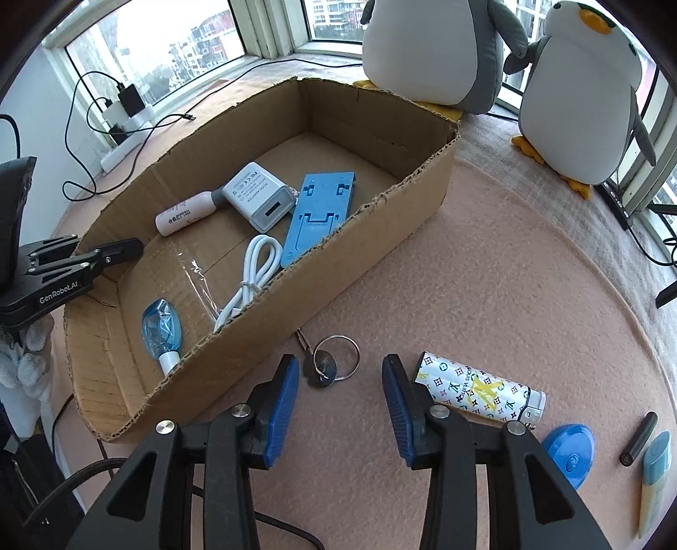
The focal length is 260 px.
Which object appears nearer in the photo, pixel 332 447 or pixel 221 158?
pixel 332 447

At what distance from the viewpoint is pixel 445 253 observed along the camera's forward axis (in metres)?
0.158

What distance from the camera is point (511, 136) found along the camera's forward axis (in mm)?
211

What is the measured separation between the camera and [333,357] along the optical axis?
0.140m

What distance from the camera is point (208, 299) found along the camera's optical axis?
0.518 ft

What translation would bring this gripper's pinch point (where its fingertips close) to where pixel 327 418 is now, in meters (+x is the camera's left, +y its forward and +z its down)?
(0.008, -0.001, 0.029)

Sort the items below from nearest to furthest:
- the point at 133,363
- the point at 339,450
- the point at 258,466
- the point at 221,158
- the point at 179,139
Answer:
the point at 258,466, the point at 339,450, the point at 133,363, the point at 221,158, the point at 179,139

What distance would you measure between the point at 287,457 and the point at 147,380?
11.2 centimetres

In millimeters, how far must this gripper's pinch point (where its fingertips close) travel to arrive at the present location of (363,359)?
15

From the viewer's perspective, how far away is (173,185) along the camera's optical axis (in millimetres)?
175

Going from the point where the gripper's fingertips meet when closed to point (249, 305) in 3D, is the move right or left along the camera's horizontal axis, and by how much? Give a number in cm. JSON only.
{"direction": "left", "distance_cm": 3.2}

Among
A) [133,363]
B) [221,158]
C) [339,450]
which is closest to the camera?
[339,450]

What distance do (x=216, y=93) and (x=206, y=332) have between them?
48.3 cm

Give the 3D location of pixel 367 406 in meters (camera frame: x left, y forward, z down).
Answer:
(-0.015, 0.128, 0.059)

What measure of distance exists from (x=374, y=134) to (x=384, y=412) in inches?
7.35

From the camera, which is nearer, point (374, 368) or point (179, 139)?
point (374, 368)

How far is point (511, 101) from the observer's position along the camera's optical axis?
0.222 meters

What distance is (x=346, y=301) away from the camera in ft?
0.500

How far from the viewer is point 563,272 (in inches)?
5.55

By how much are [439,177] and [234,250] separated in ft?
0.461

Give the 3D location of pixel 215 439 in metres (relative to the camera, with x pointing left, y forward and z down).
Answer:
(0.037, 0.062, 0.043)

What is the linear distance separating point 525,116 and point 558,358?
23.2 cm

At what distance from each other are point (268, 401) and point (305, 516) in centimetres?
9.0

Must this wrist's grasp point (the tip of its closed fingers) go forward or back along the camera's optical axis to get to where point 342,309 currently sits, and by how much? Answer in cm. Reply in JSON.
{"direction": "forward", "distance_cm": 2.2}

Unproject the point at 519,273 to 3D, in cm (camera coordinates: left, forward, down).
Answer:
(-12.1, 14.6, -1.4)

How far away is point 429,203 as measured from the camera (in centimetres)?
14.0
